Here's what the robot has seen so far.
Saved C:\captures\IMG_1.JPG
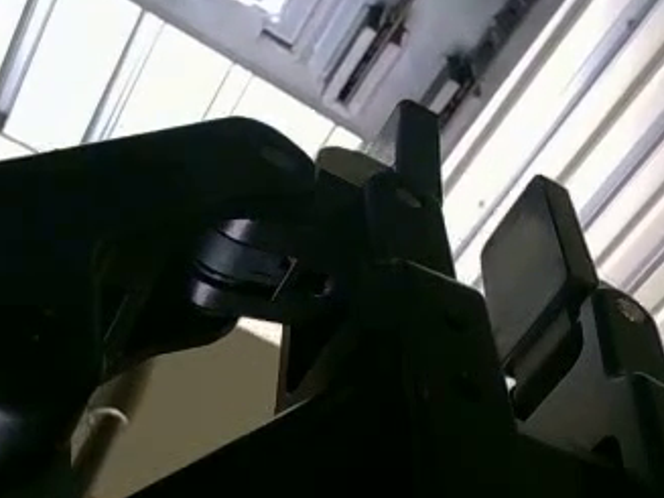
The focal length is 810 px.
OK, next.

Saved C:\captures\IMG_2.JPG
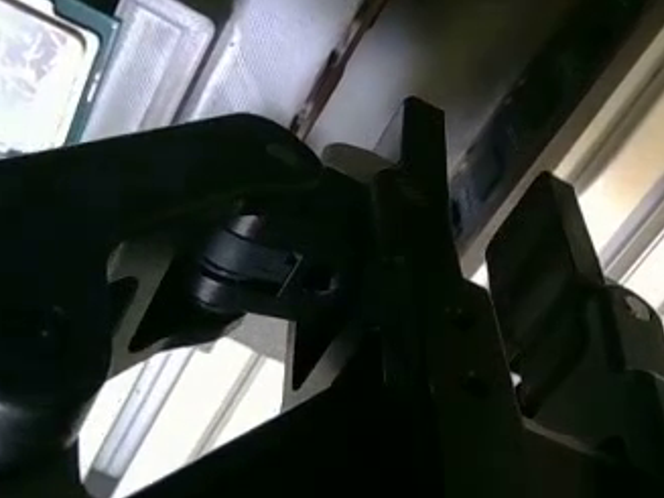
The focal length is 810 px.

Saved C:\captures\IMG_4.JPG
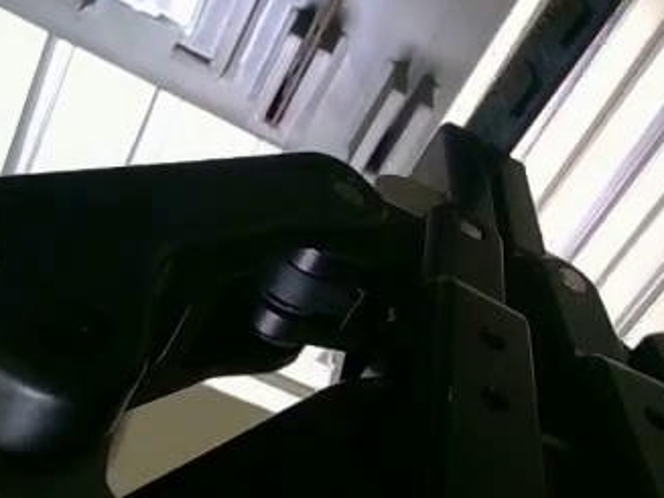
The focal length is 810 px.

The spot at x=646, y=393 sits four inches from the camera.
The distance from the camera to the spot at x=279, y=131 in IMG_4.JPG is ten inches.
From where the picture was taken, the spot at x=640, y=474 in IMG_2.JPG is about three inches away.
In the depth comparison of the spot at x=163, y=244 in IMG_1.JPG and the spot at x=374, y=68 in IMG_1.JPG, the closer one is the spot at x=163, y=244 in IMG_1.JPG.
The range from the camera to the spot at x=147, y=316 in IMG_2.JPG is four inches.
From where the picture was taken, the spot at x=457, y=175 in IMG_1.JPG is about thirteen inches away.
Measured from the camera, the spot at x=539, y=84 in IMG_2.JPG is six inches away.
